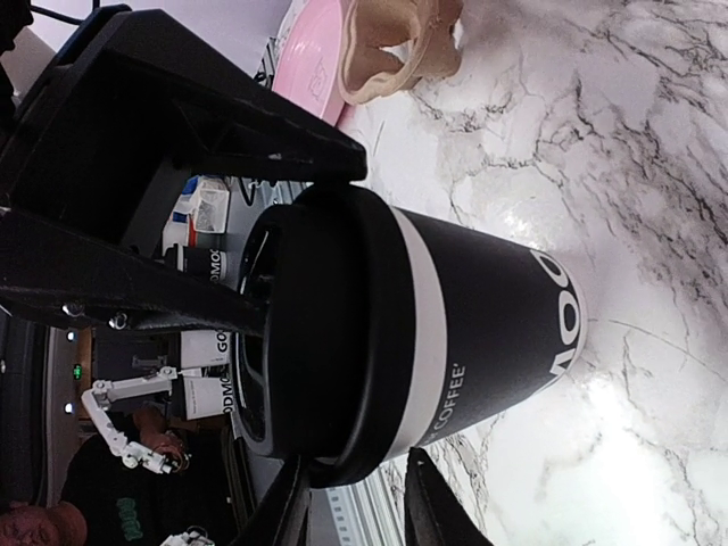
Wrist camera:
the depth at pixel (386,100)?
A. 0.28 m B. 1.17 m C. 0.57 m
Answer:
A. 0.28 m
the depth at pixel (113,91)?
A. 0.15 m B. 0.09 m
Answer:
B. 0.09 m
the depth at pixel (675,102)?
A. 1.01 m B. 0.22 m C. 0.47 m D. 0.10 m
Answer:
D. 0.10 m
